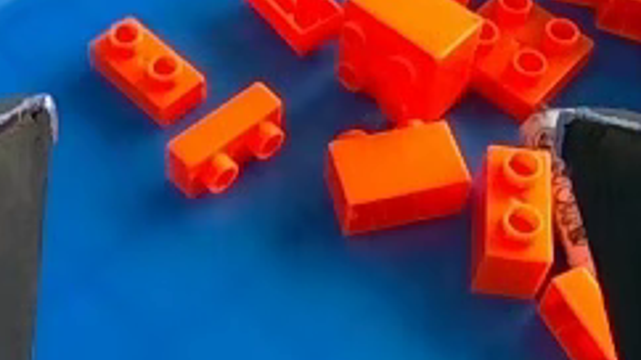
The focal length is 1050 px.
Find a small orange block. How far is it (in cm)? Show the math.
Location: (234, 133)
Opposite edges: (173, 182), (283, 103)
Span in pixels = √((283 − 173)² + (182 − 103)²) = 135 px
True span ≈ 3.3 cm
Distance = focal length × true span / span in pixels = 1050 × 3.3 / 135 = 25.7 cm
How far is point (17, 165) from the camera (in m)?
0.089
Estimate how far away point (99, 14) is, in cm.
29.5
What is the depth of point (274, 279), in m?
0.245
